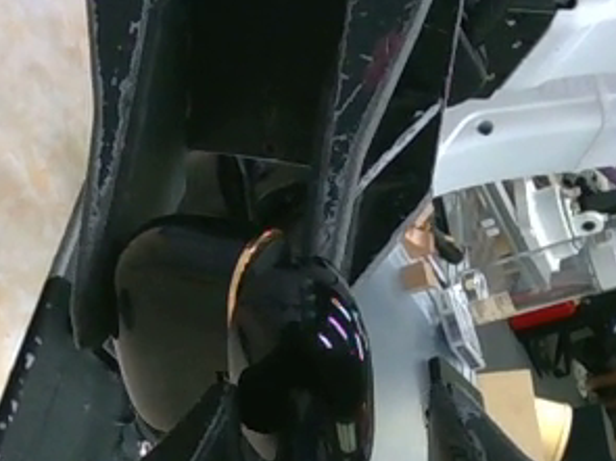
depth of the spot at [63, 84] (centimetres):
48.6
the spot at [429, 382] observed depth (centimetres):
87.2
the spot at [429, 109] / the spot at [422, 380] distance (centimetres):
68.1
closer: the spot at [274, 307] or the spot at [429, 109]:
spot at [274, 307]
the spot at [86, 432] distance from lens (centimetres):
41.1
